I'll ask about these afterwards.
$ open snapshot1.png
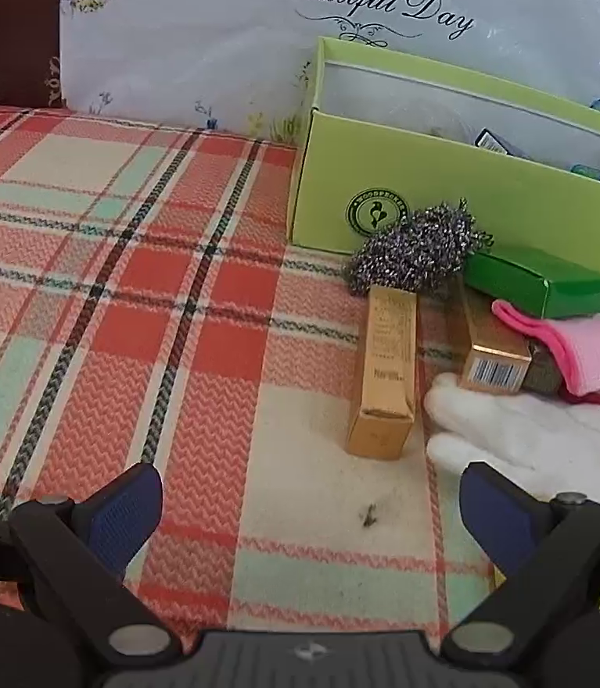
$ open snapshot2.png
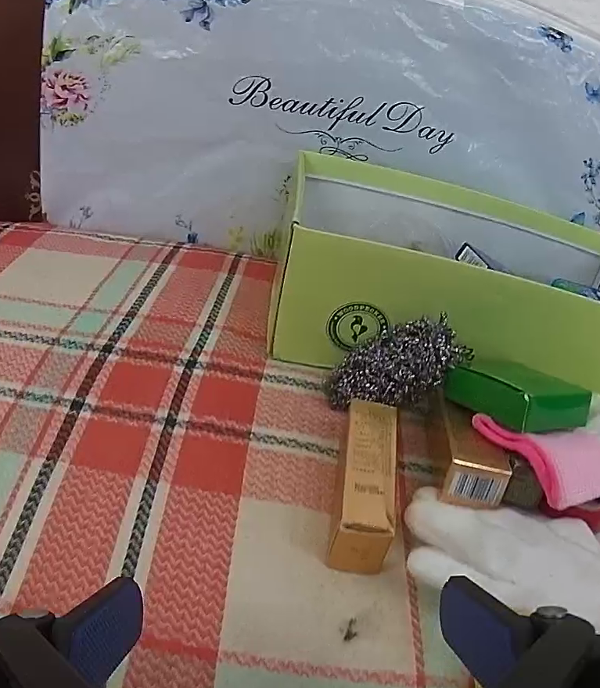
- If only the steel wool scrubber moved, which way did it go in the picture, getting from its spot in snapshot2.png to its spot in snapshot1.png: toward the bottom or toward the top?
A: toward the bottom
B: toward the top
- B
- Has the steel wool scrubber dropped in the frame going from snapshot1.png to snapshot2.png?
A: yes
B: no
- A
